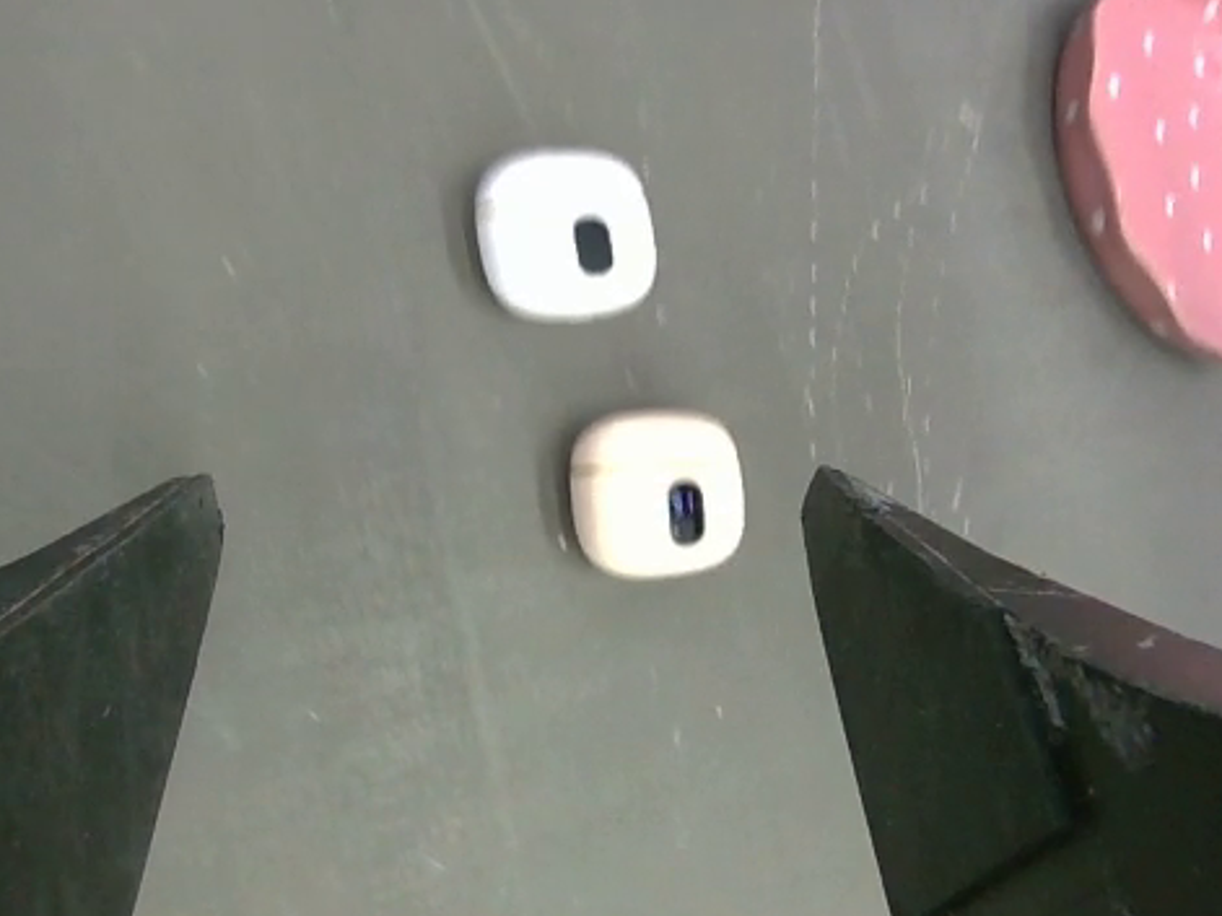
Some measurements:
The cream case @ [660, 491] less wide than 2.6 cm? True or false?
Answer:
false
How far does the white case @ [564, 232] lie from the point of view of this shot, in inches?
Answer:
roughly 10.9 in
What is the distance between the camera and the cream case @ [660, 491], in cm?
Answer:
roughly 27.7 cm
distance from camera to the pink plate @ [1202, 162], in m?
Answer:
roughly 0.468 m
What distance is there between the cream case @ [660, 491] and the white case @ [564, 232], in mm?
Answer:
roughly 75 mm
